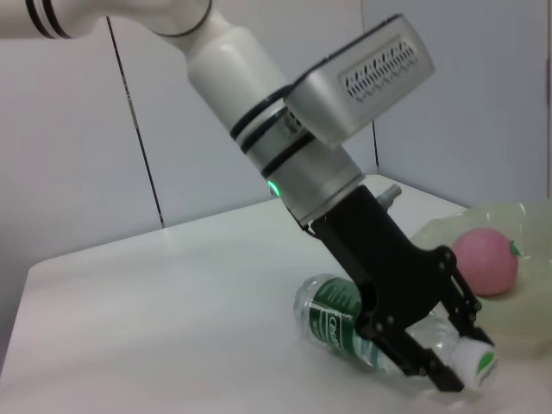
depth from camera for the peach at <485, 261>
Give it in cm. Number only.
48.6
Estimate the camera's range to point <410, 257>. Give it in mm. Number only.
343
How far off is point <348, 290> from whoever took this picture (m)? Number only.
0.436
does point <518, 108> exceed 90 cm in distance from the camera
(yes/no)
no
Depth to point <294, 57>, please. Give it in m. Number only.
0.858
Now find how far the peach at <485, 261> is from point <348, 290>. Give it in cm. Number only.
14.2
